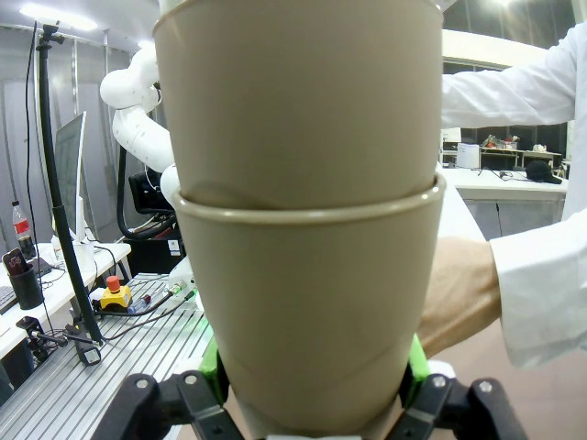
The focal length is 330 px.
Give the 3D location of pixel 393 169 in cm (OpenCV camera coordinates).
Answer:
(1.9, -1.2, 5.9)

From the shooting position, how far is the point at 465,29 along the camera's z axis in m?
4.739

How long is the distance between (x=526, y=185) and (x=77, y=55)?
4.137 metres

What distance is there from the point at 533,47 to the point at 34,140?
27.083 ft

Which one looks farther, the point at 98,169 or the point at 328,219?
the point at 98,169

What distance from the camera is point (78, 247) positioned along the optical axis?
830 millimetres

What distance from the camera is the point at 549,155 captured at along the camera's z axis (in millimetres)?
5271

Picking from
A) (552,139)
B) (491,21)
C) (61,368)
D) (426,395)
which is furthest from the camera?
(552,139)

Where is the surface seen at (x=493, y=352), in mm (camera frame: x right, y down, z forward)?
(310, 188, 417)

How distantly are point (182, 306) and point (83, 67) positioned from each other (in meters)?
3.347

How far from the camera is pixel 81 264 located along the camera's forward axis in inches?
32.87

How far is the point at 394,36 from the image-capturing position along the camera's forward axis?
0.164 ft

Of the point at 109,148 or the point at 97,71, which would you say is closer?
the point at 97,71

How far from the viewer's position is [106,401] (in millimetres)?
525

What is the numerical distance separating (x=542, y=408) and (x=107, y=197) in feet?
13.318

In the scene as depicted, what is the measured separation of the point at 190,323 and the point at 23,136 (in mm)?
2805

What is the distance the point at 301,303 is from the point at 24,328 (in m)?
0.823

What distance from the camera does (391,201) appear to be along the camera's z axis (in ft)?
0.200

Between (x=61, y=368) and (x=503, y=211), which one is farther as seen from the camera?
(x=503, y=211)

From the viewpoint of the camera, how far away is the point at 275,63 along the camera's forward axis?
49mm

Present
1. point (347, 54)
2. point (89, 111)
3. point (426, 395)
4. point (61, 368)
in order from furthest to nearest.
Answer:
point (89, 111)
point (61, 368)
point (426, 395)
point (347, 54)

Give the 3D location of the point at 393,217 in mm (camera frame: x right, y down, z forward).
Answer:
(19, -3, 61)

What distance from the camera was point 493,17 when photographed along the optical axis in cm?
448.5
